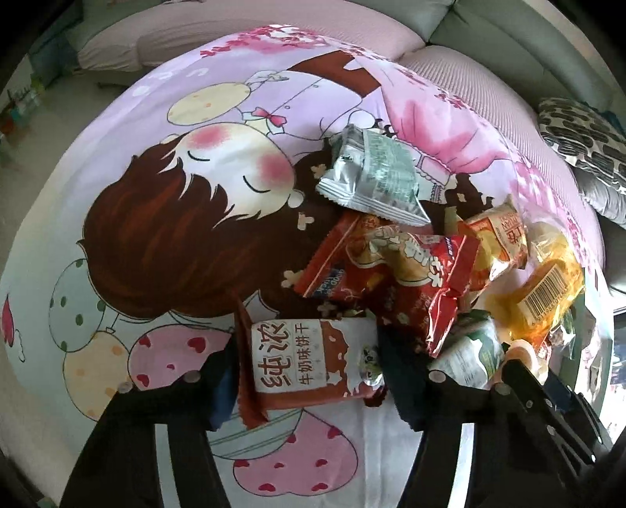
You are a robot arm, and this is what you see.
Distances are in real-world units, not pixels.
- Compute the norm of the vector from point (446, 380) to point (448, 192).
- 157 mm
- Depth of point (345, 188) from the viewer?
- 125 mm
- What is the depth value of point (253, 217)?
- 136 mm
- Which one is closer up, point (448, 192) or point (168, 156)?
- Point (168, 156)
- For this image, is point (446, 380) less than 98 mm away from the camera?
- Yes
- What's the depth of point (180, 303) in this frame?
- 114 mm
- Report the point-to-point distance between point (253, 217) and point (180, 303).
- 64 mm
